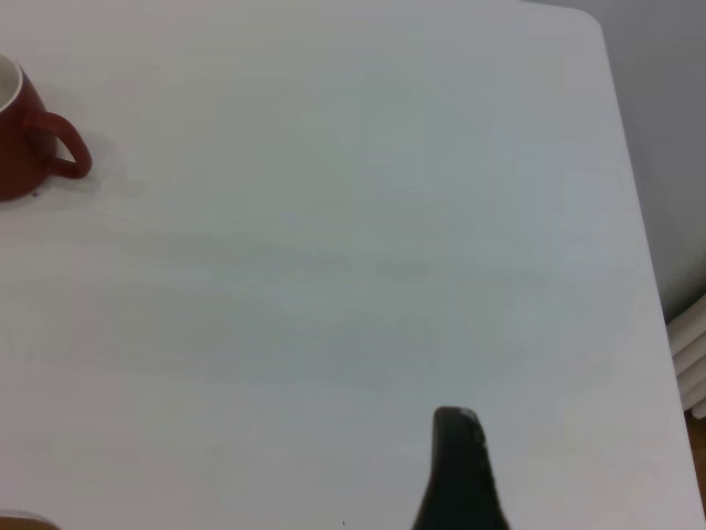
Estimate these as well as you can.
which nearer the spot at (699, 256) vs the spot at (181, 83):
The spot at (181, 83)
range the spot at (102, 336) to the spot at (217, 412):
4 inches
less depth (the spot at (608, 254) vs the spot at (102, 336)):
The spot at (102, 336)
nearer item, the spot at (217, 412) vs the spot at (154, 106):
The spot at (217, 412)
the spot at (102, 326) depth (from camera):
19 inches
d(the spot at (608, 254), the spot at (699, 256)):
25 inches
